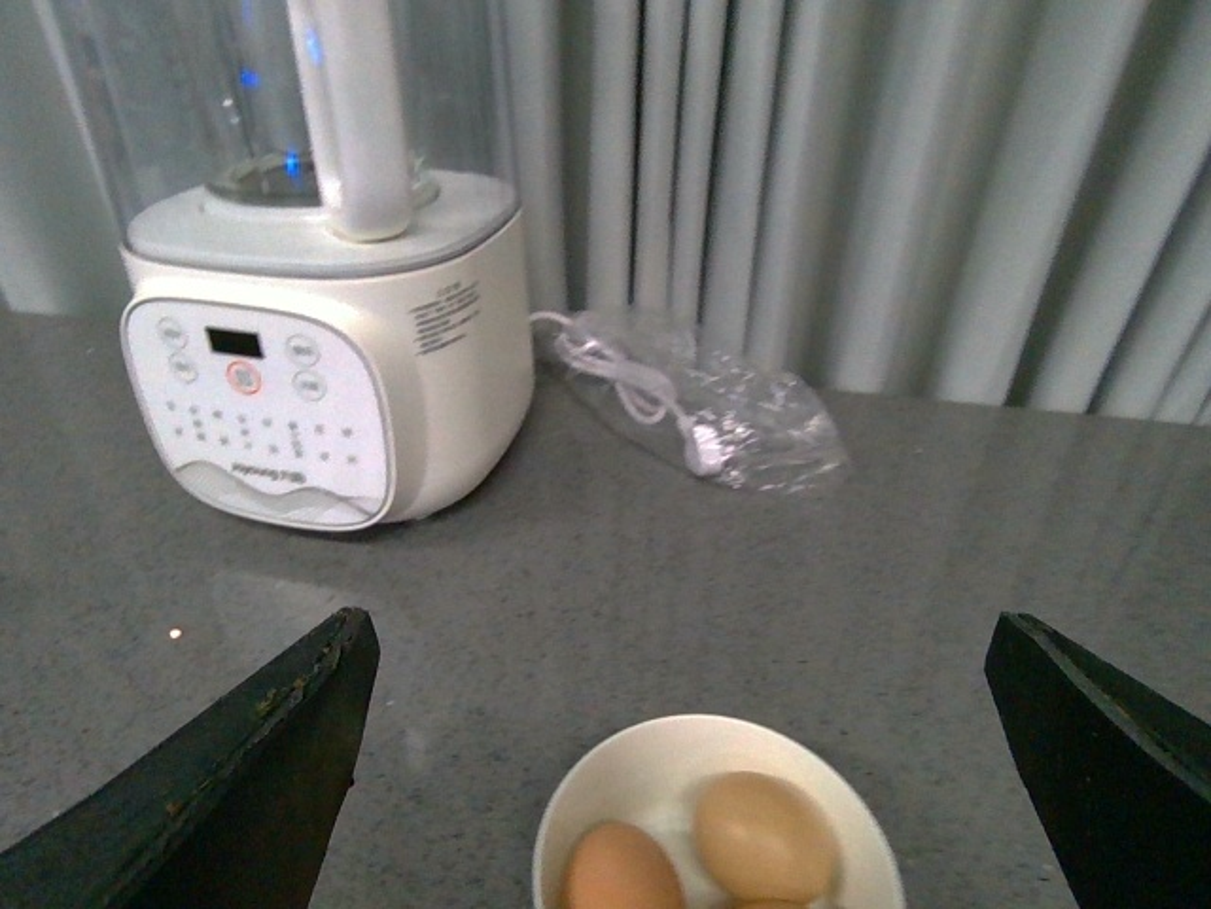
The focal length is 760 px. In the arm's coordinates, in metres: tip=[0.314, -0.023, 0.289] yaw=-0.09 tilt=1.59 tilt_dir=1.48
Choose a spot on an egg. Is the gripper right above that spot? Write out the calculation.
Egg: at (763, 837)
Where the gripper would land: below the picture
Error right in the picture ~ 0.047 m
Error up in the picture ~ 0.086 m
Picture right, in the arm's axes = (cos(yaw), sin(yaw)) = (cos(-0.09), sin(-0.09)) = (0.996, -0.090)
Picture up, in the arm's axes = (-sin(yaw), cos(yaw)) = (0.090, 0.996)
Move = error right * picture right + error up * picture up = 0.047 * (0.996, -0.090) + 0.086 * (0.090, 0.996) = (0.055, 0.081) m
Target = tip + move = (0.314, -0.023) + (0.055, 0.081) = (0.369, 0.058) m
Distance to move = sqrt(0.055**2 + 0.081**2) = 0.098 m
Lined up (within 0.02 m)? 0.098 >= 0.02, so no
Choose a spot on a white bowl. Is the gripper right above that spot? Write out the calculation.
White bowl: at (640, 777)
Where the gripper would land: below the picture
Error right in the picture ~ 0.006 m
Error up in the picture ~ 0.117 m
Picture right, in the arm's axes = (cos(yaw), sin(yaw)) = (cos(-0.09), sin(-0.09)) = (0.996, -0.090)
Picture up, in the arm's axes = (-sin(yaw), cos(yaw)) = (0.090, 0.996)
Move = error right * picture right + error up * picture up = 0.006 * (0.996, -0.090) + 0.117 * (0.090, 0.996) = (0.017, 0.116) m
Target = tip + move = (0.314, -0.023) + (0.017, 0.116) = (0.331, 0.093) m
Distance to move = sqrt(0.017**2 + 0.116**2) = 0.117 m
Lined up (within 0.02 m)? 0.117 >= 0.02, so no
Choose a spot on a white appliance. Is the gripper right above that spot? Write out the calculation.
White appliance: at (381, 370)
Where the gripper would land: below the picture
Error right in the picture ~ -0.117 m
Error up in the picture ~ 0.266 m
Picture right, in the arm's axes = (cos(yaw), sin(yaw)) = (cos(-0.09), sin(-0.09)) = (0.996, -0.090)
Picture up, in the arm's axes = (-sin(yaw), cos(yaw)) = (0.090, 0.996)
Move = error right * picture right + error up * picture up = -0.117 * (0.996, -0.090) + 0.266 * (0.090, 0.996) = (-0.093, 0.275) m
Target = tip + move = (0.314, -0.023) + (-0.093, 0.275) = (0.221, 0.252) m
Distance to move = sqrt((-0.093)**2 + 0.275**2) = 0.290 m
Lined up (within 0.02 m)? 0.290 >= 0.02, so no
